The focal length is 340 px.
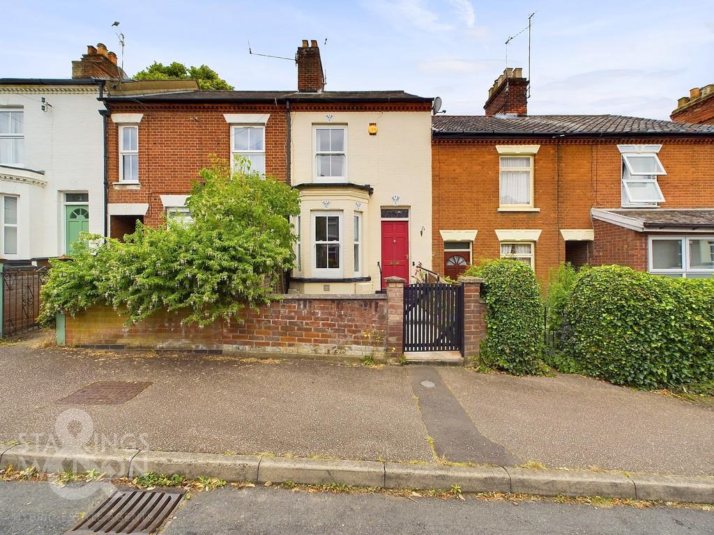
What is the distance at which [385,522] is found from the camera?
278 cm

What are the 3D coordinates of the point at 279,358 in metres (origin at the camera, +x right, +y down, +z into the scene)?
(-1.42, 1.68, 6.36)

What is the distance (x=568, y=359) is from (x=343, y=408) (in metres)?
4.32

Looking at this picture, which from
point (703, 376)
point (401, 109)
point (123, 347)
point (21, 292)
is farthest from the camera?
point (401, 109)

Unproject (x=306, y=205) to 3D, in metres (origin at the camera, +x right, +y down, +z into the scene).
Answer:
(-1.53, -1.89, 10.45)

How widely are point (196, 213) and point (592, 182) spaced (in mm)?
12549

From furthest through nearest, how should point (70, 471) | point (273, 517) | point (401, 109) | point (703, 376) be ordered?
point (401, 109), point (703, 376), point (70, 471), point (273, 517)

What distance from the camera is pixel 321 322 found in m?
6.36

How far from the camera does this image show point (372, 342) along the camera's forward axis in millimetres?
6328

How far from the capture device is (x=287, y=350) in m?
6.40

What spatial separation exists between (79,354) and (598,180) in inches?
602

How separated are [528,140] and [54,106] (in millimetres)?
15928

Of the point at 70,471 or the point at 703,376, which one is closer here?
the point at 70,471

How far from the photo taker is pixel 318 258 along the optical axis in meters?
10.6

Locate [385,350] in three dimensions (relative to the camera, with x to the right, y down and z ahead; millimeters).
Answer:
(531, 1517, 6316)

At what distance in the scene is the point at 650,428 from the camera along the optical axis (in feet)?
13.8

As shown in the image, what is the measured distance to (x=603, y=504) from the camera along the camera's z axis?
3088 mm

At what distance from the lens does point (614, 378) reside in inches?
222

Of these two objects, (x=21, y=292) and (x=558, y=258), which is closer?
(x=21, y=292)

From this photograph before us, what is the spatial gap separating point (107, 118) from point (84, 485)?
1203cm

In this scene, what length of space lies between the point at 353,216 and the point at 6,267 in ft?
26.8

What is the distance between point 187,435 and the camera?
3.75 metres

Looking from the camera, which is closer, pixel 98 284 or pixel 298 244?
pixel 98 284
